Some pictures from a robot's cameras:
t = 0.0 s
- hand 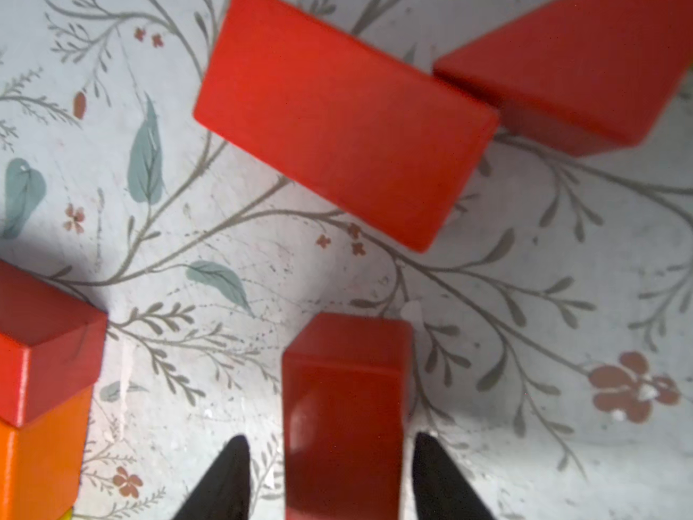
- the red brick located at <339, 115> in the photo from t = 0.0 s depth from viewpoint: 0.074 m.
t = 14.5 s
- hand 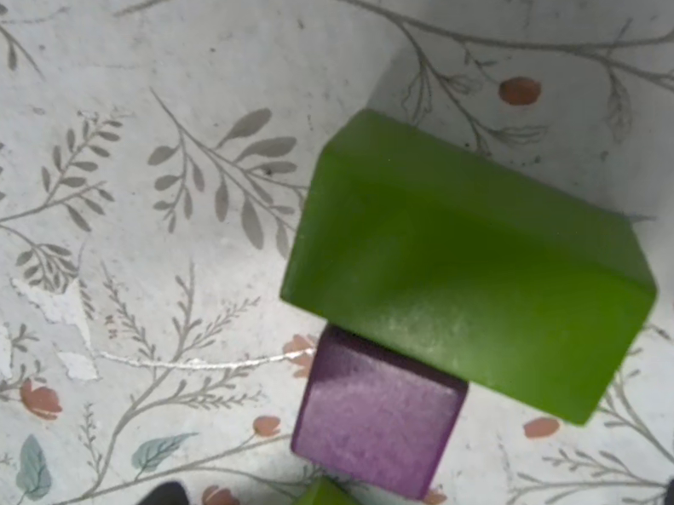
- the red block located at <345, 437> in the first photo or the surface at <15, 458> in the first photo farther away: The surface at <15, 458> in the first photo.
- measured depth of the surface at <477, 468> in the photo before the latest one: 0.110 m.
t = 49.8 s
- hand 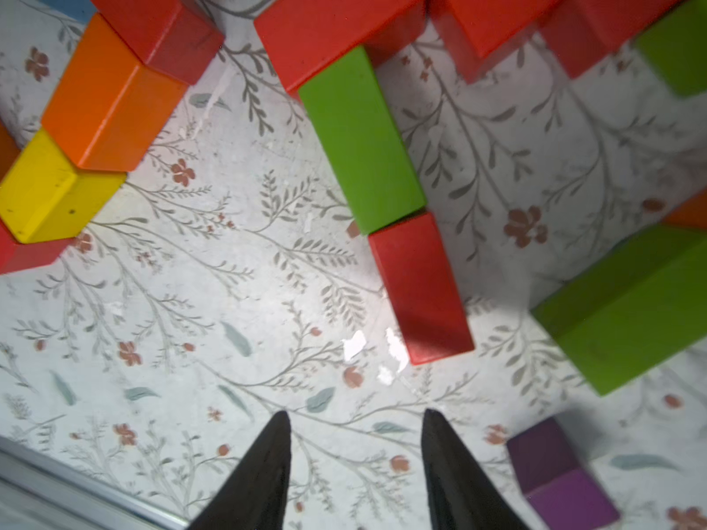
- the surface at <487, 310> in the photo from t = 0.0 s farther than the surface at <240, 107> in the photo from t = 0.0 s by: 0.024 m.
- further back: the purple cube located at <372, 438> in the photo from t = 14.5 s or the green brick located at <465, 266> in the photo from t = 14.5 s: The purple cube.
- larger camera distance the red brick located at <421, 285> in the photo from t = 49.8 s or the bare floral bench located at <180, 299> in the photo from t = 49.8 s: The bare floral bench.
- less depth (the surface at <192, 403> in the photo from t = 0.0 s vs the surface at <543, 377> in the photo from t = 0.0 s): The surface at <543, 377> in the photo from t = 0.0 s.
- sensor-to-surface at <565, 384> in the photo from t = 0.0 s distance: 0.100 m.
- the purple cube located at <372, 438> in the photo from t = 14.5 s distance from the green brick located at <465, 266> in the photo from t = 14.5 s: 0.040 m.
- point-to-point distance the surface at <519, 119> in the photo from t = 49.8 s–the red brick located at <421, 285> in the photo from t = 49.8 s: 0.080 m.
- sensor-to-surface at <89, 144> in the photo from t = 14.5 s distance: 0.143 m.
